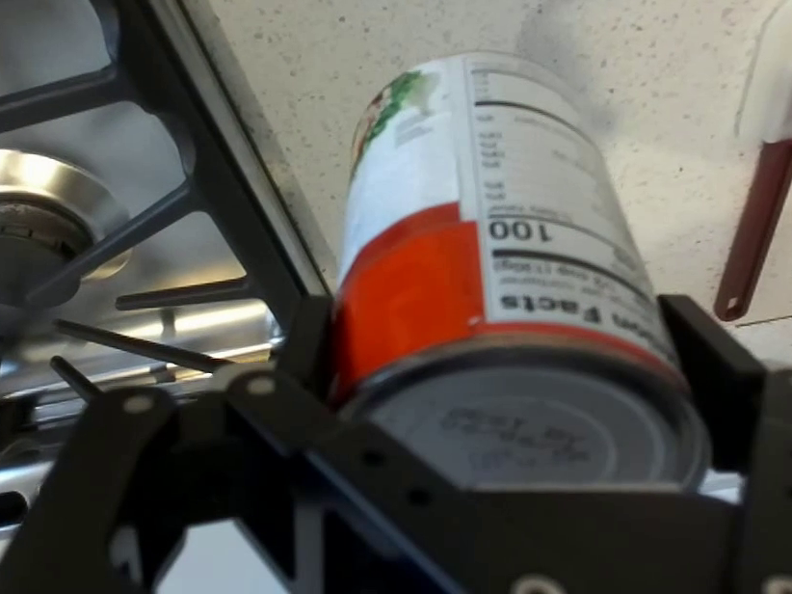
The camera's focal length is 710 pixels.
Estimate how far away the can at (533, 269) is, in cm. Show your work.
True size ≈ 6.5 cm
Endpoints: (338, 267), (646, 271)
Size in the image = √((646 - 338)² + (271 - 267)²) = 308 px
Depth = focal length · true size / size in the image = 710 · 6.5 / 308 = 15.0 cm
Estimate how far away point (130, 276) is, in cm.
45.2
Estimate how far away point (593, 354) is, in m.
0.118
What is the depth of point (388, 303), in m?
0.134
